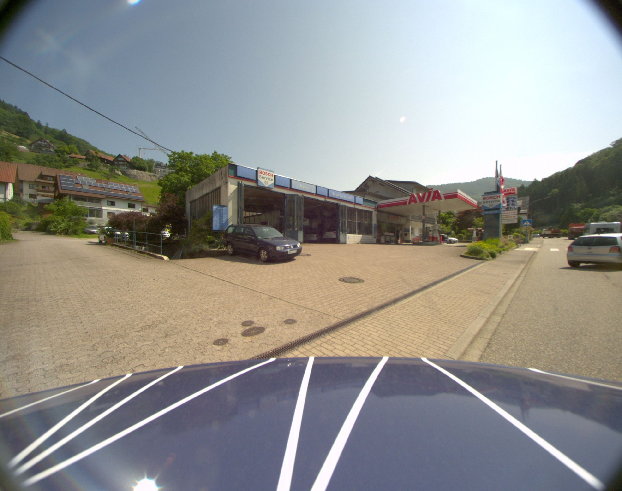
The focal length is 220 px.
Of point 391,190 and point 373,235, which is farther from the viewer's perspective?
point 391,190

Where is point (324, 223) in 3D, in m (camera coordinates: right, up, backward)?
(1.75, 3.44, -30.71)

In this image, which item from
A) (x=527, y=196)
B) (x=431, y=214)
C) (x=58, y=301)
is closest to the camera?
(x=58, y=301)

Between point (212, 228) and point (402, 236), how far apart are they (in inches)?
1022

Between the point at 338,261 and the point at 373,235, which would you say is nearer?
the point at 338,261

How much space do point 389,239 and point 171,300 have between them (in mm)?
25819

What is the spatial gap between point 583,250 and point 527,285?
514 centimetres

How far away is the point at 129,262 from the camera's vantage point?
9087 mm

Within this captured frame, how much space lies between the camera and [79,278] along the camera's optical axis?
254 inches

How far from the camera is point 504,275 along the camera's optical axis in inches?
318

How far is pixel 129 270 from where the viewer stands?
776cm

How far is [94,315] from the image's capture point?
4069 millimetres

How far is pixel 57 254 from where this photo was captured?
10.6 m

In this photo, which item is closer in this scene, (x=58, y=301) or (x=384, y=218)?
(x=58, y=301)

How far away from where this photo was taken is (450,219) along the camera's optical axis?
4981 centimetres

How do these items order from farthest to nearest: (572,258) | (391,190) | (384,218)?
(391,190)
(384,218)
(572,258)

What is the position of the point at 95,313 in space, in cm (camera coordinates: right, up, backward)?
(-412, -125, -415)

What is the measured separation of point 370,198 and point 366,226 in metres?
3.53

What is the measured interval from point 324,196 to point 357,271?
12.2 meters

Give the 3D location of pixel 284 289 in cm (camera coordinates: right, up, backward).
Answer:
(-75, -113, -590)

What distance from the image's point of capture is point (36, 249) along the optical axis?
40.1 feet

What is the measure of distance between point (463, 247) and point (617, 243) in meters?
6.50

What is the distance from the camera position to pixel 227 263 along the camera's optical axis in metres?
9.26
